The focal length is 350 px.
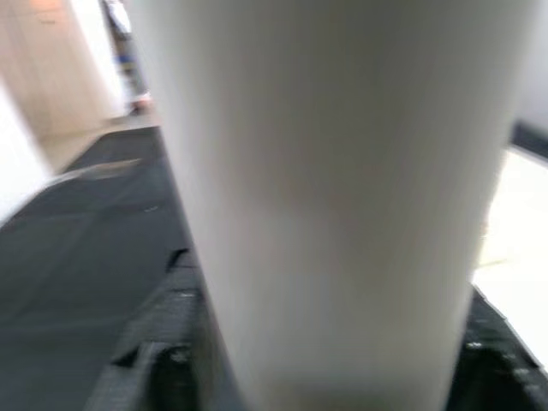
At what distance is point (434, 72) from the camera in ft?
0.13

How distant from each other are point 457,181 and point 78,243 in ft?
1.50

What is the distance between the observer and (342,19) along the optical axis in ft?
0.12

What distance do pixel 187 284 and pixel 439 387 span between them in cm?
5.2

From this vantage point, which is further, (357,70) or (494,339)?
(494,339)

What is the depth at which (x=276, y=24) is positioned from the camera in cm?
3.8

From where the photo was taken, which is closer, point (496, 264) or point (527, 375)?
point (527, 375)

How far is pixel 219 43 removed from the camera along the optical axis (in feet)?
0.13

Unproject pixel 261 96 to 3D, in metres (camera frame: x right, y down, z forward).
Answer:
(-0.002, -0.013, 0.042)

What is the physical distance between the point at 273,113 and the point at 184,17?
1.5 centimetres

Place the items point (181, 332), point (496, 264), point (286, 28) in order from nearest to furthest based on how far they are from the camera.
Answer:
point (286, 28) → point (181, 332) → point (496, 264)

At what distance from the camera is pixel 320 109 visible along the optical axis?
0.04 meters

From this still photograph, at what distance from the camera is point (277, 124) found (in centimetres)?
4.3

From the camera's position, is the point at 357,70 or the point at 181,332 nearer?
the point at 357,70

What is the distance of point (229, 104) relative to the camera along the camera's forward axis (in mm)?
43

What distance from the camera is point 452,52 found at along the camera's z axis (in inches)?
1.55

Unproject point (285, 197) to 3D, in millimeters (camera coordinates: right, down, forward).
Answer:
(2, 0, 48)

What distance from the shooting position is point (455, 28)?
38mm

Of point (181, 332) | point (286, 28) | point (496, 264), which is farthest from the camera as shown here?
point (496, 264)

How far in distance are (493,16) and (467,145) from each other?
0.049 ft

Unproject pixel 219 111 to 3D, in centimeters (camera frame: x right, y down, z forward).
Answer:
(-0.7, -1.2, 4.4)

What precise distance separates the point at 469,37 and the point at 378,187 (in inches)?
0.80
